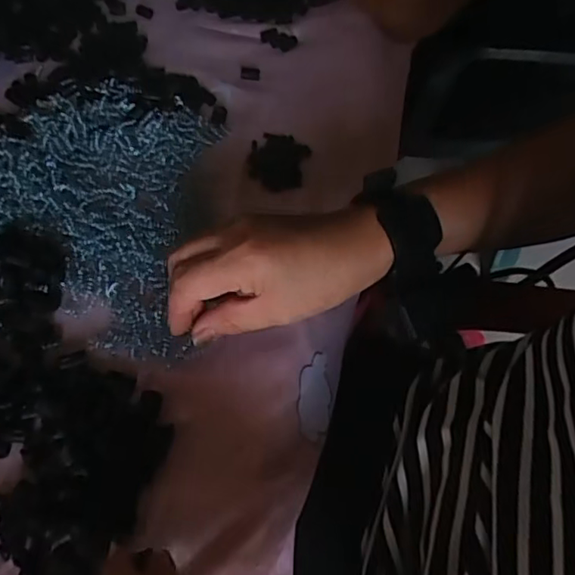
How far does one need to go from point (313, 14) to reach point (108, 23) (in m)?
0.23

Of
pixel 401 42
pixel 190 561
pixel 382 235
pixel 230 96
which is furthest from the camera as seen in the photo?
pixel 401 42

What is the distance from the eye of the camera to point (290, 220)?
1.218 ft

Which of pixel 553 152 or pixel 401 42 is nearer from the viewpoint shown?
pixel 553 152

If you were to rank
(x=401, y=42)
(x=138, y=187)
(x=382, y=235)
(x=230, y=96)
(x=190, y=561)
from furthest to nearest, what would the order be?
(x=401, y=42) > (x=230, y=96) > (x=138, y=187) > (x=382, y=235) > (x=190, y=561)

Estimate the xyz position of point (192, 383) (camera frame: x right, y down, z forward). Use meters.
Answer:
(-0.064, 0.064, 0.373)

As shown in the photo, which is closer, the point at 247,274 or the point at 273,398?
the point at 247,274

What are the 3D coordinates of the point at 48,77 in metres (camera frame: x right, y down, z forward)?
(-0.239, -0.211, 0.523)

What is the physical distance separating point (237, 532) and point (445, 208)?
0.23m

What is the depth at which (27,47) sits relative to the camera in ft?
1.78

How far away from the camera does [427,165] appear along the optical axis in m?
0.83

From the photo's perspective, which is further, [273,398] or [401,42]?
[401,42]

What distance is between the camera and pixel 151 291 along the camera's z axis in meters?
0.41

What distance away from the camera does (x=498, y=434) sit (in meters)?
0.33

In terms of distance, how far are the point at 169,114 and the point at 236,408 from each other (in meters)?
0.28

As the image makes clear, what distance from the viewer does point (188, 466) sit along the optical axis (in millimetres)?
341

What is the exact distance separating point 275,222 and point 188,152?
167 mm

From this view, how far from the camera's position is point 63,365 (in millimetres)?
365

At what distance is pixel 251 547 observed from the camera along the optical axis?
331 mm

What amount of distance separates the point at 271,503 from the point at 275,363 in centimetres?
9.1

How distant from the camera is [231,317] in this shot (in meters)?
0.35

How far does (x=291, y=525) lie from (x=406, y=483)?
76 mm

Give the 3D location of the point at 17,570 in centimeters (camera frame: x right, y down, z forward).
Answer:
(-14.8, 15.4, 30.1)
